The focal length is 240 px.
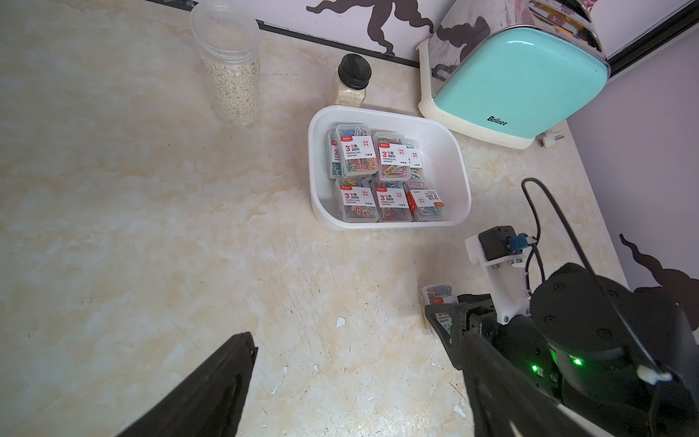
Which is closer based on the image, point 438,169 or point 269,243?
point 269,243

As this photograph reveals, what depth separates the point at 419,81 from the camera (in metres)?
0.501

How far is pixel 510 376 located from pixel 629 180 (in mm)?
835

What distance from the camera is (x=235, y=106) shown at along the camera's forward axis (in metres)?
0.310

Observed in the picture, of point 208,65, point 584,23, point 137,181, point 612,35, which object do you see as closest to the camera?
point 208,65

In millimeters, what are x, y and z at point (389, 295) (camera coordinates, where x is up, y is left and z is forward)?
(-112, -54, 347)

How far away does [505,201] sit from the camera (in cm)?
47.1

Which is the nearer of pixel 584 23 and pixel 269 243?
pixel 269 243

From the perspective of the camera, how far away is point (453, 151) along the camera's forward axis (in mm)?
396

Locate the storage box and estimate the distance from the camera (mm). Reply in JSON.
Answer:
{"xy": [461, 178], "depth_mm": 383}

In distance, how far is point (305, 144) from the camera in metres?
0.374

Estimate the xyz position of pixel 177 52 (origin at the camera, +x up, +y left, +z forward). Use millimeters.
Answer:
(213, 249, 349)

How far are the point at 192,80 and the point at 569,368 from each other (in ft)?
1.627

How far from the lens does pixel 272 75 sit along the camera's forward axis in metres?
0.389

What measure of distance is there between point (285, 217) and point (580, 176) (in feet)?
2.237

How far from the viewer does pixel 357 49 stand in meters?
0.487

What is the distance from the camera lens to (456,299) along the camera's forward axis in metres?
0.344

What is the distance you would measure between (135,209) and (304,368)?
0.262 m
